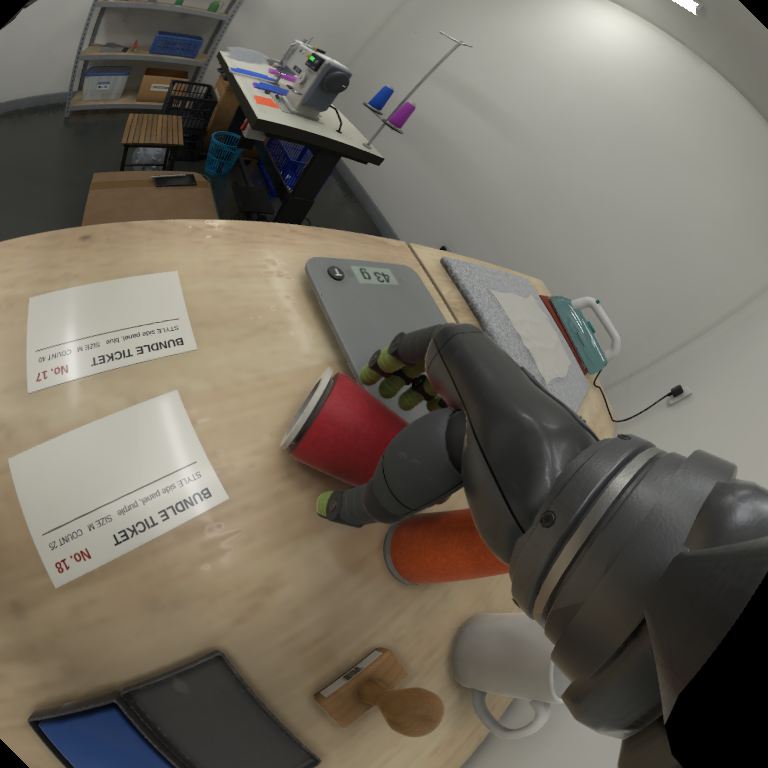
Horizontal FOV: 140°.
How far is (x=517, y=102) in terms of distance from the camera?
1295 millimetres

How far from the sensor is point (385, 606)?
0.611 feet

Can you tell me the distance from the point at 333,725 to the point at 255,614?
10.1 cm

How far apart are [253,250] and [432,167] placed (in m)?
2.17

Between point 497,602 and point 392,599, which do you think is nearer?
point 392,599

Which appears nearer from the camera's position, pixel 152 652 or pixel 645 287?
pixel 152 652

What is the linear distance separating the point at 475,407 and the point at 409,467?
30 mm

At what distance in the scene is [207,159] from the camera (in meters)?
1.38

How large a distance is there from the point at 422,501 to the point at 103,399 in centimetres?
18.8

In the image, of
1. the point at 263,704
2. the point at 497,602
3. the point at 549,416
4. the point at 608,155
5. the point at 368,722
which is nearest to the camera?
the point at 549,416

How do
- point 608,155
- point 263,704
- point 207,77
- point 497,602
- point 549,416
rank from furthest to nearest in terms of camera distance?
1. point 207,77
2. point 608,155
3. point 497,602
4. point 263,704
5. point 549,416

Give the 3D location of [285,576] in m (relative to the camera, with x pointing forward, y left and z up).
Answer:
(0.161, 0.060, -0.117)

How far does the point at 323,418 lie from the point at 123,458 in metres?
0.12

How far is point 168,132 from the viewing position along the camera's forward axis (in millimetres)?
797

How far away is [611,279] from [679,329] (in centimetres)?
46.2

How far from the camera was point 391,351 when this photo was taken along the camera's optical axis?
18.2 centimetres

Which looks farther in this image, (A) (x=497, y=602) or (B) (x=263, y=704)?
(A) (x=497, y=602)

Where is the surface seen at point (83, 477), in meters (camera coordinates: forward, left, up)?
(0.112, 0.166, -0.052)

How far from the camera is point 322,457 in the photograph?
170mm

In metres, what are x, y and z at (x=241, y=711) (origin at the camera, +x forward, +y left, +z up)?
(0.095, 0.081, -0.186)

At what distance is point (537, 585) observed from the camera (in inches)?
2.18

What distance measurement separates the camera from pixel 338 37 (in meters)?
1.65

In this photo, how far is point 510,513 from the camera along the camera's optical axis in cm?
6.8
